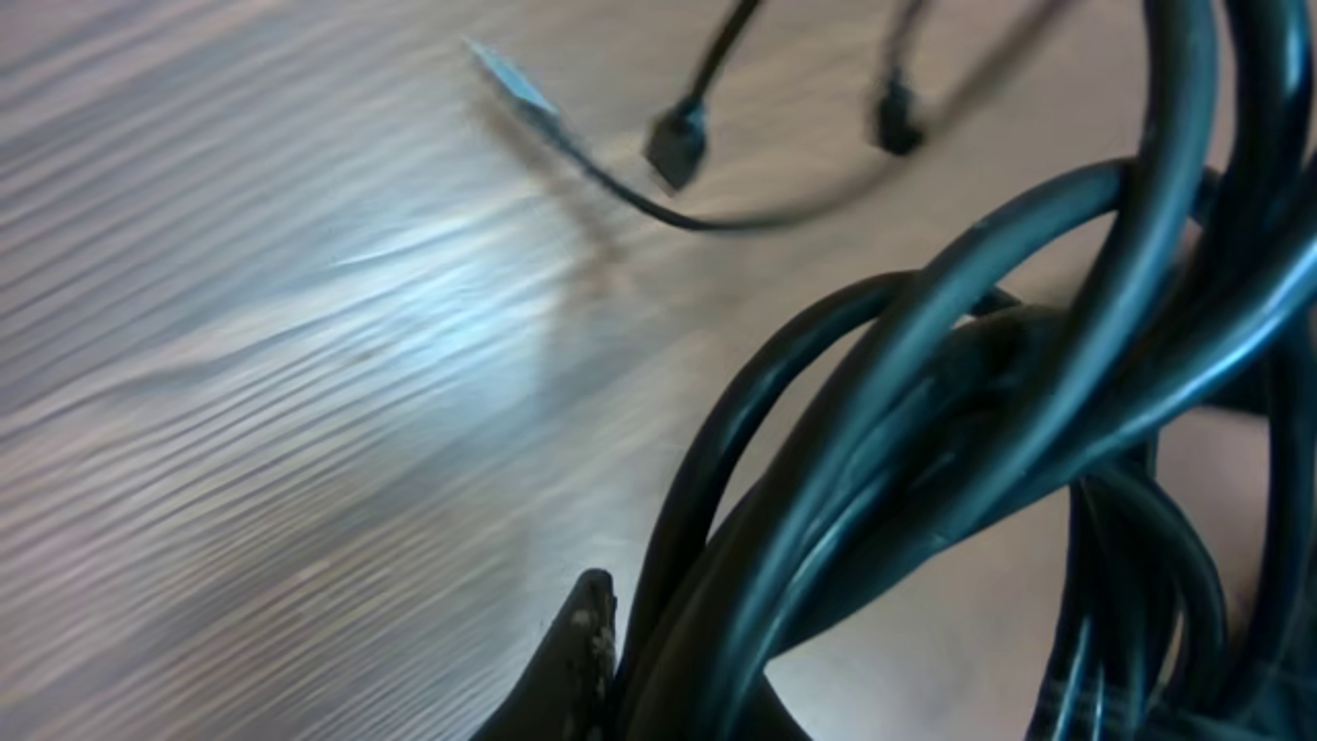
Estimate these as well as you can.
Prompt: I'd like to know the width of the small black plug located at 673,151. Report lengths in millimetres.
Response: 22

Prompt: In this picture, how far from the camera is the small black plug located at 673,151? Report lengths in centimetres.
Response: 27.5

